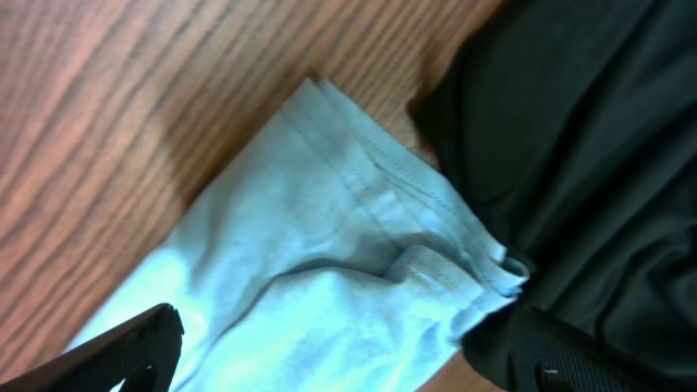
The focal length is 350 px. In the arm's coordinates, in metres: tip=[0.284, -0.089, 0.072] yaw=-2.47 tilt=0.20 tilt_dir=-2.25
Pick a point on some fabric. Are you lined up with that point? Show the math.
Fabric: at (330, 267)
Spot straight below the gripper: (314, 211)
Offset right in the picture ≈ 0.007 m
Offset up in the picture ≈ -0.028 m
Picture right, in the arm's axes = (cos(yaw), sin(yaw)) = (cos(-2.47), sin(-2.47)) = (-0.783, -0.622)
Picture up, in the arm's axes = (-sin(yaw), cos(yaw)) = (0.622, -0.783)
Move = offset right × picture right + offset up × picture up = 0.007 × (-0.783, -0.622) + (-0.028) × (0.622, -0.783) = (-0.023, 0.018) m
New position = tip + move = (0.284, -0.089) + (-0.023, 0.018) = (0.261, -0.071) m
Length of the move = √((-0.023)² + 0.018²) = 0.029 m
Lined up (within 0.02 m)? 0.029 ≥ 0.02, so no
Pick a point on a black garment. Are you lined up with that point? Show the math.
Black garment: at (555, 119)
Spot straight below the gripper: (314, 211)
Offset right in the picture ≈ 0.100 m
Offset up in the picture ≈ 0.043 m
Picture right, in the arm's axes = (cos(yaw), sin(yaw)) = (cos(-2.47), sin(-2.47)) = (-0.783, -0.622)
Picture up, in the arm's axes = (-sin(yaw), cos(yaw)) = (0.622, -0.783)
Move = offset right × picture right + offset up × picture up = 0.100 × (-0.783, -0.622) + 0.043 × (0.622, -0.783) = (-0.052, -0.096) m
New position = tip + move = (0.284, -0.089) + (-0.052, -0.096) = (0.232, -0.185) m
Length of the move = √((-0.052)² + (-0.096)²) = 0.109 m
Lined up (within 0.02 m)? 0.109 ≥ 0.02, so no
